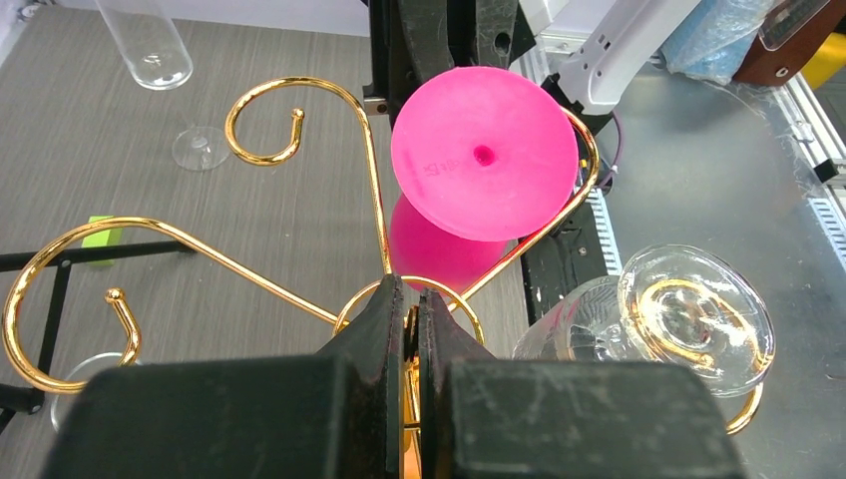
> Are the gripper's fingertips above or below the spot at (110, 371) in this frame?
above
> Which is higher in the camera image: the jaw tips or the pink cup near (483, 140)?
the pink cup near (483, 140)
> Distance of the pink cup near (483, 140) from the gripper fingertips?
0.070 m
